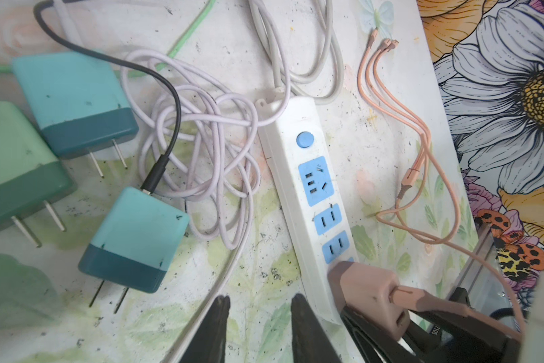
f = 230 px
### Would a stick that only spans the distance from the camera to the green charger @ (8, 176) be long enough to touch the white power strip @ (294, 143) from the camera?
No.

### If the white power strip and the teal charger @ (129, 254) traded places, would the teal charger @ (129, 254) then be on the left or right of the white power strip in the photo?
Right.

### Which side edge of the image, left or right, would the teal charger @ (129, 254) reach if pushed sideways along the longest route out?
Right.

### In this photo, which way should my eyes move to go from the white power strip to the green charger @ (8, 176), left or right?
Left.

